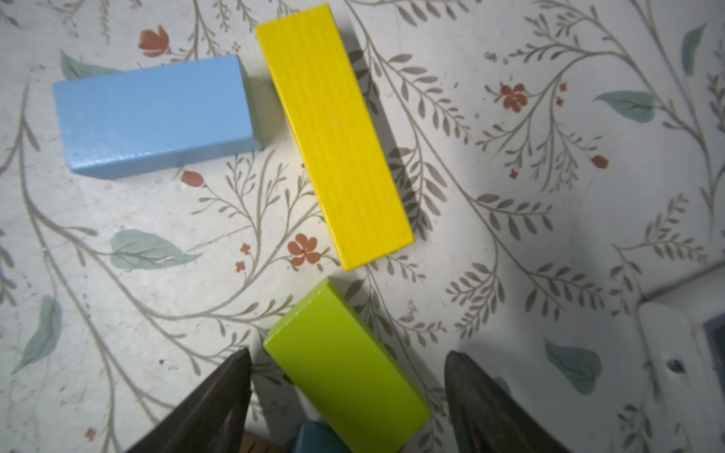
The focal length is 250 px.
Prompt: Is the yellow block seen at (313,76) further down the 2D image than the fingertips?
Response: no

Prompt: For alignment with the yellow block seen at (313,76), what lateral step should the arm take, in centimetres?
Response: left 1.5

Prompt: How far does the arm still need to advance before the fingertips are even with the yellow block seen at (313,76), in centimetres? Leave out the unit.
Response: 4.2

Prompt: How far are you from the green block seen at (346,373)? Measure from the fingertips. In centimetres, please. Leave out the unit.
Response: 0.4

